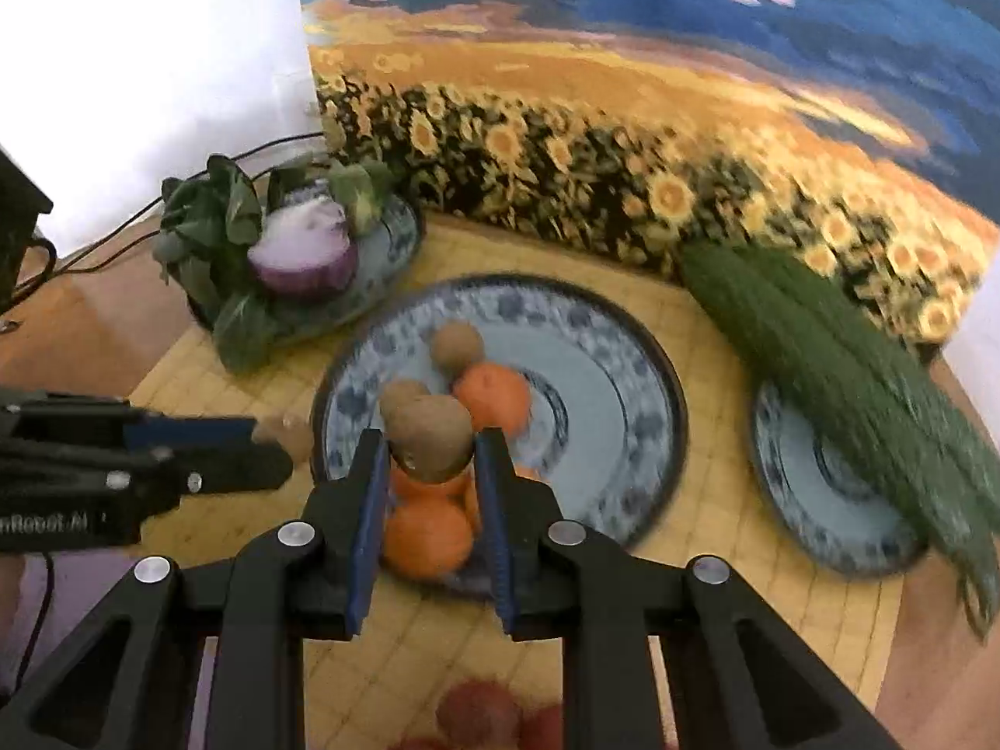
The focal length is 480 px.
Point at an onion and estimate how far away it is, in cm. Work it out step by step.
Position in the image: (306, 256)
Endpoints: (254, 270), (348, 236)
Span in the image = sqrt((348 - 254)^2 + (270 - 236)^2) = 100 px
True span ≈ 5.7 cm
Depth = focal length * true span / span in the image = 480 * 5.7 / 100 = 27.4 cm
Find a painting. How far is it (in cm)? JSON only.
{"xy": [617, 27], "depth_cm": 20.3}
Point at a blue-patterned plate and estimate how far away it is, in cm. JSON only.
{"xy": [608, 423], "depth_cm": 21.2}
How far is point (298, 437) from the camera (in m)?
0.181
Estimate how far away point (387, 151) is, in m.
0.347
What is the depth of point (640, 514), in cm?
17.1
